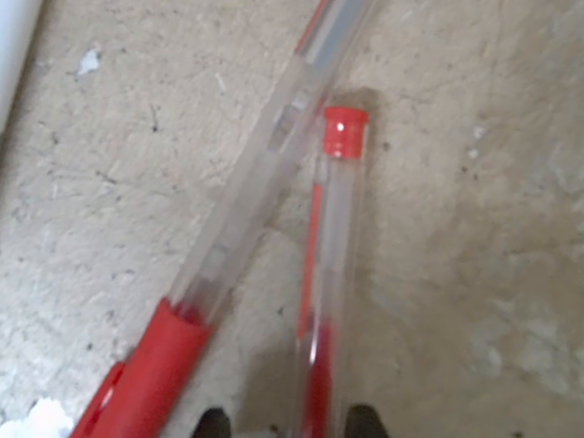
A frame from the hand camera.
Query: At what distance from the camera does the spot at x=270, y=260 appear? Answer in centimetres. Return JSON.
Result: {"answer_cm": 10.6}
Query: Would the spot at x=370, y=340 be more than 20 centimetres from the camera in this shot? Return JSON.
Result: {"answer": false}
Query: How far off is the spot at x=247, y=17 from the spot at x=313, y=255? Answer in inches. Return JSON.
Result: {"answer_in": 1.7}
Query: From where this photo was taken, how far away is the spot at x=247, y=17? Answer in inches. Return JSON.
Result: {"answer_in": 3.9}
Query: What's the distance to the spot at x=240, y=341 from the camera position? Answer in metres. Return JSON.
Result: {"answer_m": 0.107}
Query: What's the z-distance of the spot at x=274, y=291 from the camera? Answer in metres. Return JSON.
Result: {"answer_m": 0.106}
